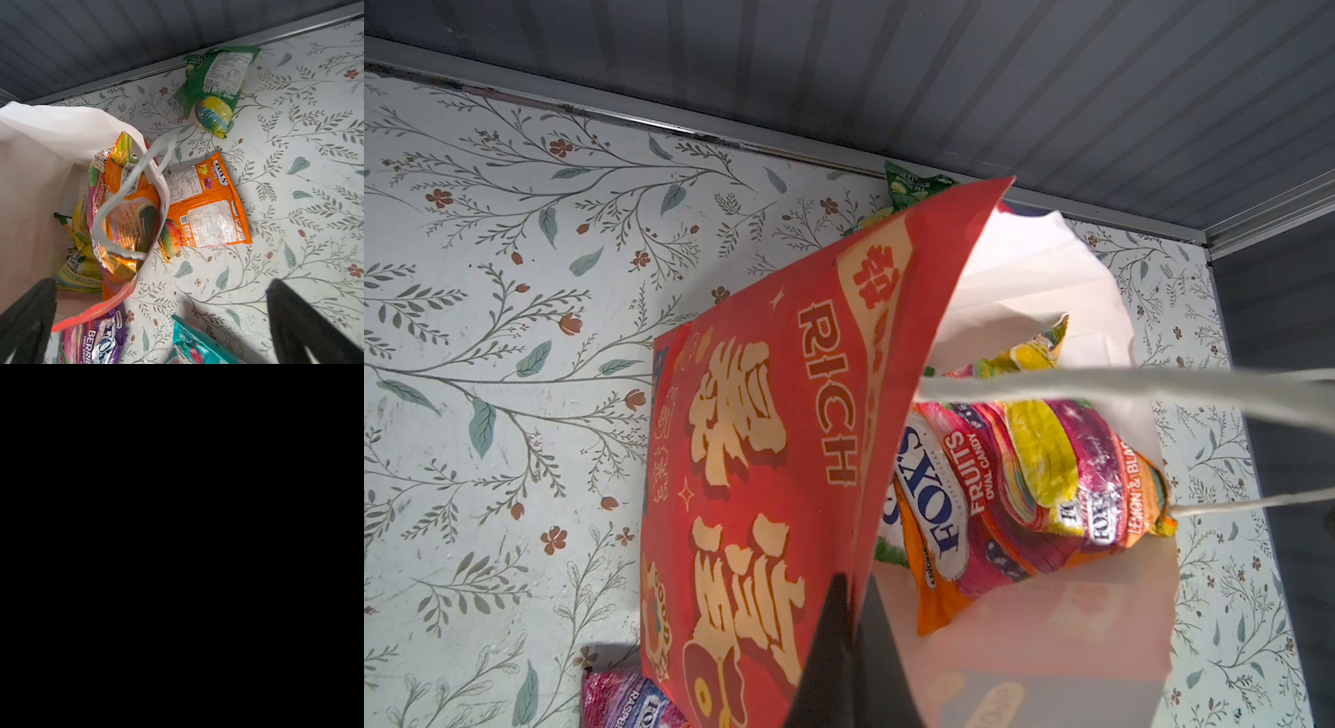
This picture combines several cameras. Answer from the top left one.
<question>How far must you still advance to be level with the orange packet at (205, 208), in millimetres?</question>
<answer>204mm</answer>
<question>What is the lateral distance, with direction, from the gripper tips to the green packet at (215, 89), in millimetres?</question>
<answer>Right by 80mm</answer>
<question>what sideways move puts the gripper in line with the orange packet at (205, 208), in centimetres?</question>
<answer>Right by 6.0cm</answer>
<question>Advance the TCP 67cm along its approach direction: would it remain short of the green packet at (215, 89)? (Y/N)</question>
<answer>N</answer>
